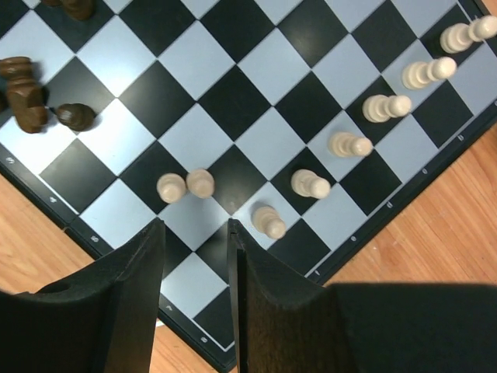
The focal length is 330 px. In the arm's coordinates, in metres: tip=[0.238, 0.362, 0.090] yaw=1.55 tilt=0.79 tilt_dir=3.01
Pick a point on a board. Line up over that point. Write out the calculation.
Board: pixel (222, 83)
Going straight down, the gripper lands at: (189, 209)
Gap right in the image ≈ 0.018 m
Gap up in the image ≈ 0.074 m
Image right, in the arm's axes = (cos(yaw), sin(yaw)) = (cos(1.55), sin(1.55)) = (0.021, 1.000)
Image up, in the arm's axes = (-sin(yaw), cos(yaw)) = (-1.000, 0.021)
Move = gap right × image right + gap up × image up = 0.018 × (0.021, 1.000) + 0.074 × (-1.000, 0.021) = (-0.074, 0.020) m
New position = tip + move = (0.238, 0.362) + (-0.074, 0.020) = (0.164, 0.382) m
Length of the move = √((-0.074)² + 0.020²) = 0.077 m
Lined up to begin with (within 0.02 m)? 0.077 ≥ 0.02, so no
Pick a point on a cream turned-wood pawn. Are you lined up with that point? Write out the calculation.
Cream turned-wood pawn: pixel (462, 34)
Going straight down, the gripper lands at: (189, 209)
Gap right in the image ≈ 0.158 m
Gap up in the image ≈ 0.103 m
Image right, in the arm's axes = (cos(yaw), sin(yaw)) = (cos(1.55), sin(1.55)) = (0.021, 1.000)
Image up, in the arm's axes = (-sin(yaw), cos(yaw)) = (-1.000, 0.021)
Move = gap right × image right + gap up × image up = 0.158 × (0.021, 1.000) + 0.103 × (-1.000, 0.021) = (-0.100, 0.160) m
New position = tip + move = (0.238, 0.362) + (-0.100, 0.160) = (0.138, 0.522) m
Length of the move = √((-0.100)² + 0.160²) = 0.189 m
Lined up (within 0.02 m)? 0.189 ≥ 0.02, so no
